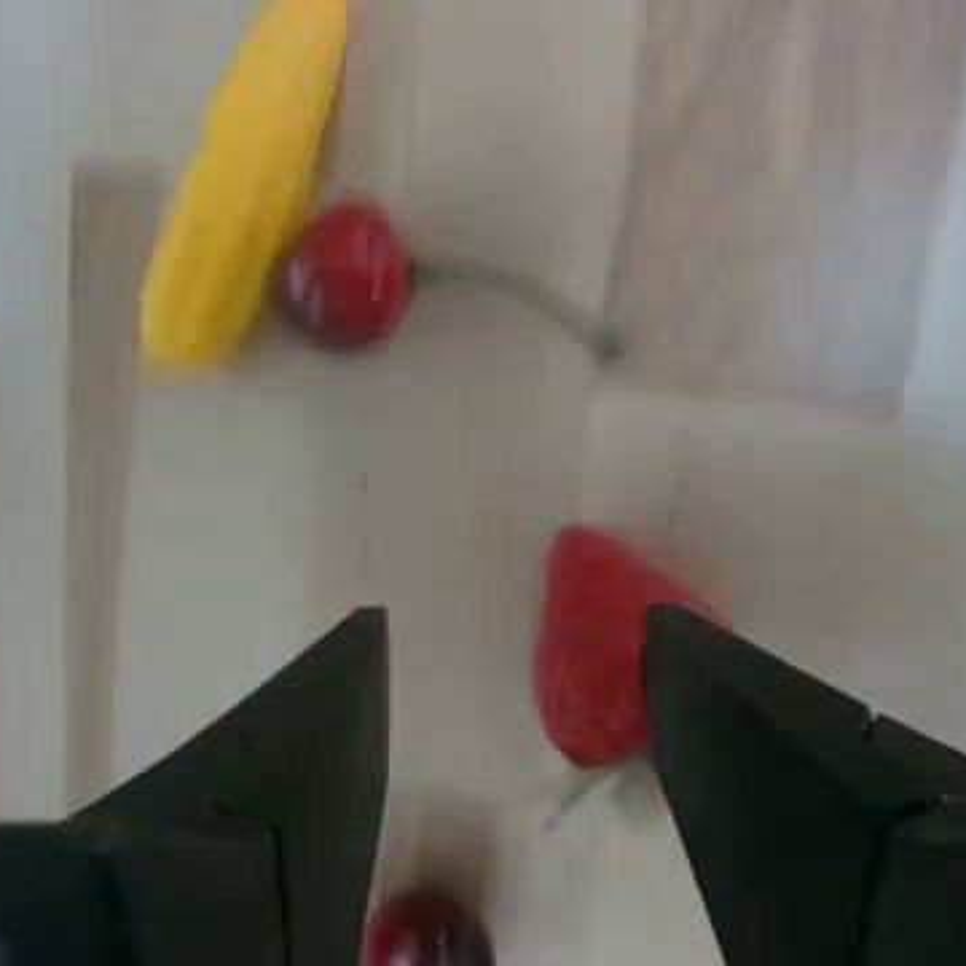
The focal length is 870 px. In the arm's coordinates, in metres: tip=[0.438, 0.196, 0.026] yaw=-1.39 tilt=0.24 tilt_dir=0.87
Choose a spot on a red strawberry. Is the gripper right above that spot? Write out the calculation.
Red strawberry: at (588, 648)
Spot straight below the gripper: (531, 566)
Error right in the image ≈ 0.009 m
Error up in the image ≈ -0.010 m
Image right, in the arm's axes = (cos(yaw), sin(yaw)) = (cos(-1.39), sin(-1.39)) = (0.180, -0.984)
Image up, in the arm's axes = (-sin(yaw), cos(yaw)) = (0.984, 0.180)
Move = error right · image right + error up · image up = 0.009 · (0.180, -0.984) + (-0.010) · (0.984, 0.180) = (-0.008, -0.011) m
Target = tip + move = (0.438, 0.196) + (-0.008, -0.011) = (0.430, 0.185) m
Length of the move = √((-0.008)² + (-0.011)²) = 0.014 m
Lined up (within 0.02 m)? 0.014 < 0.02, so yes
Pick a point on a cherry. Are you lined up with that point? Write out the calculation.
Cherry: at (344, 275)
Spot straight below the gripper: (531, 566)
Error right in the image ≈ -0.028 m
Error up in the image ≈ 0.046 m
Image right, in the arm's axes = (cos(yaw), sin(yaw)) = (cos(-1.39), sin(-1.39)) = (0.180, -0.984)
Image up, in the arm's axes = (-sin(yaw), cos(yaw)) = (0.984, 0.180)
Move = error right · image right + error up · image up = -0.028 · (0.180, -0.984) + 0.046 · (0.984, 0.180) = (0.040, 0.036) m
Target = tip + move = (0.438, 0.196) + (0.040, 0.036) = (0.478, 0.232) m
Length of the move = √(0.040² + 0.036²) = 0.054 m
Lined up (within 0.02 m)? 0.054 ≥ 0.02, so no
